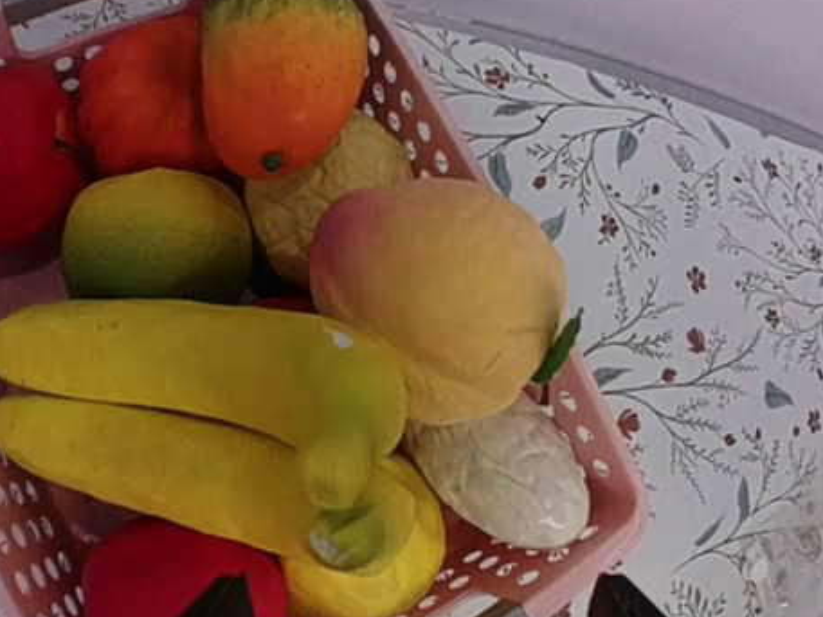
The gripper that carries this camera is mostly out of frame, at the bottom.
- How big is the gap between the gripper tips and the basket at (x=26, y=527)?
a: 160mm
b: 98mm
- a
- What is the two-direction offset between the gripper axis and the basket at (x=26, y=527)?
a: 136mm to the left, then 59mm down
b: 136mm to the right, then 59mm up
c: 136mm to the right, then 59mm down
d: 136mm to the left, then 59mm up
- a
